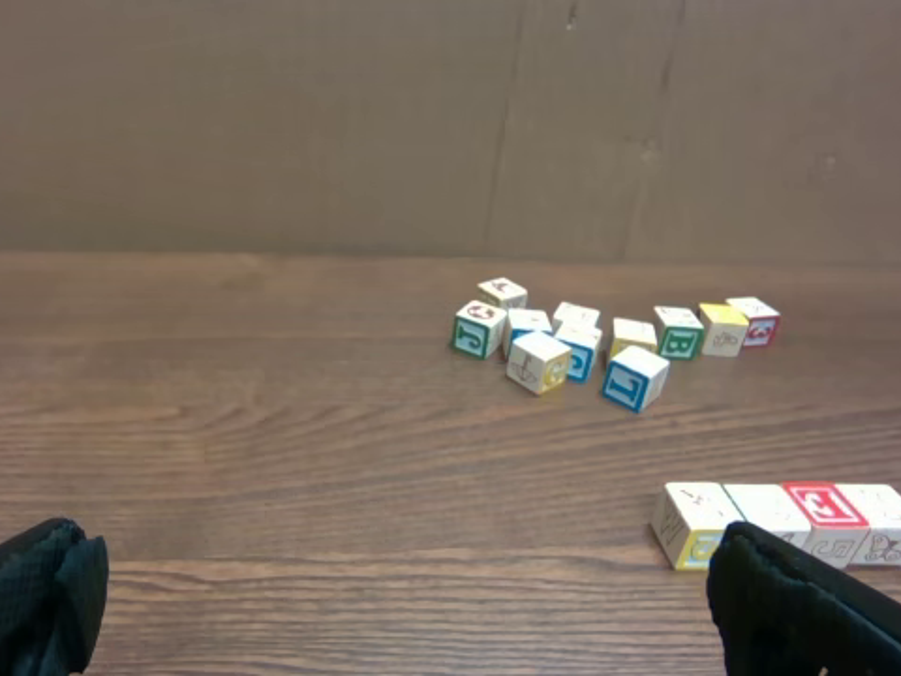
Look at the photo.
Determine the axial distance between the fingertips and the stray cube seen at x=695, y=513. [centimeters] 15.5cm
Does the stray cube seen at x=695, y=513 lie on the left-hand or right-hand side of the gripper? right
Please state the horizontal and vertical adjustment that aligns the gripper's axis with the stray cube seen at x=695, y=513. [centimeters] 14.9cm right; 13.1cm down
